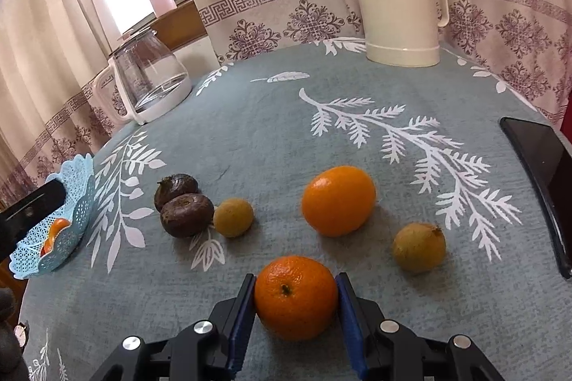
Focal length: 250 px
> Pushing the similar small fruit at (233, 218) over toward the small yellow-brown fruit at (419, 247): left or right, camera view?
right
> Working right-to-left across the frame, which of the small yellow-brown fruit at (419, 247) and the tangerine at (297, 298) gets handled last, the tangerine at (297, 298) or the small yellow-brown fruit at (419, 247)?
the tangerine
> If a torch held at the camera lights two identical objects, which ends up lit more weakly, the similar small fruit at (233, 218) or the tangerine at (297, 298)?
the similar small fruit
> If pixels are streamed from the bottom row upward, does the tangerine at (297, 298) arrive before the similar small fruit at (233, 218)?
yes
> To crop the similar small fruit at (233, 218) out of the photo while keeping the tangerine at (297, 298), which edge should you trim from: bottom or top?
top
